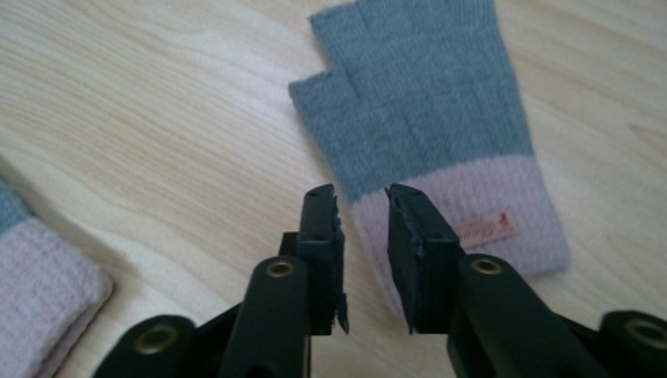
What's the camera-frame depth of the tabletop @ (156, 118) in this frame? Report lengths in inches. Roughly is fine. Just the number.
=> 7
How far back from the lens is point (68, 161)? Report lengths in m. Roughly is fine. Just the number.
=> 0.17
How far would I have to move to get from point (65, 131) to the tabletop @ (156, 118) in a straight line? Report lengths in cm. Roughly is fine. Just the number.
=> 5
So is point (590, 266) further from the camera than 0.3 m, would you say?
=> No
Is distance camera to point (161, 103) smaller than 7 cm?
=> No
